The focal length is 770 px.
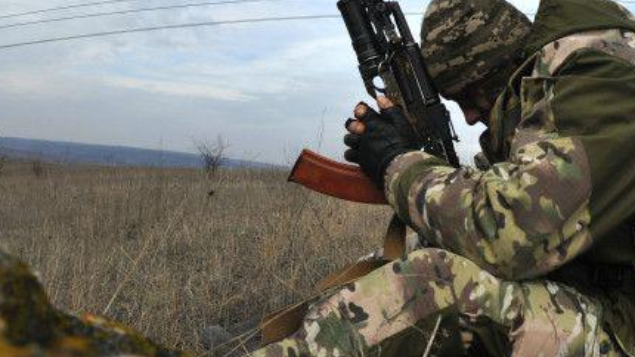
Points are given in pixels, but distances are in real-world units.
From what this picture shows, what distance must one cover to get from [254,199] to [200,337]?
581 cm

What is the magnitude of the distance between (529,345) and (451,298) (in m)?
0.27

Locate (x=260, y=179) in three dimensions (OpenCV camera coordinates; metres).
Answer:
(-1.02, 0.01, 13.96)

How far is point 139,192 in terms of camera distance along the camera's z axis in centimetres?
837

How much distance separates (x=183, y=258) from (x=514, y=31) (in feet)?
11.4

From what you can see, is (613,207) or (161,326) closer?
(613,207)

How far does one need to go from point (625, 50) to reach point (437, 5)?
78cm

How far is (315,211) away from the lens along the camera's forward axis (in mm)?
6175

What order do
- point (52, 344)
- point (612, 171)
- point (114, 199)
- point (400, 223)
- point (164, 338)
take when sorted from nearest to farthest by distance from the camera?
point (52, 344) < point (612, 171) < point (400, 223) < point (164, 338) < point (114, 199)

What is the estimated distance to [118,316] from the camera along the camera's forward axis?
3.86m

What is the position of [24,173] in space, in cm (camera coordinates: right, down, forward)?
(-893, -16, 2395)

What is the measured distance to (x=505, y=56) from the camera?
9.23ft

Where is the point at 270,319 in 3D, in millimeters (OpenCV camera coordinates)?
(-148, 452, 2476)

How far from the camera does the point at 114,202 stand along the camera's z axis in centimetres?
793

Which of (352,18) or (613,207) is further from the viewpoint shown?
(352,18)

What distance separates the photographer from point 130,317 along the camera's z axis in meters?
3.66

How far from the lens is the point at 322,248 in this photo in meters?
5.26

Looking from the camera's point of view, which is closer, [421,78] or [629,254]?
[629,254]

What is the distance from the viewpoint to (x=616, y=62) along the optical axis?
2.30 m

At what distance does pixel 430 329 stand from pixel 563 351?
1.31ft

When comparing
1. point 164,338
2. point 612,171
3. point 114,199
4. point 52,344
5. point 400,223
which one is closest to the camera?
point 52,344

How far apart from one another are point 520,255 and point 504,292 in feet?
0.39

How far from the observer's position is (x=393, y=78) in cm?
322
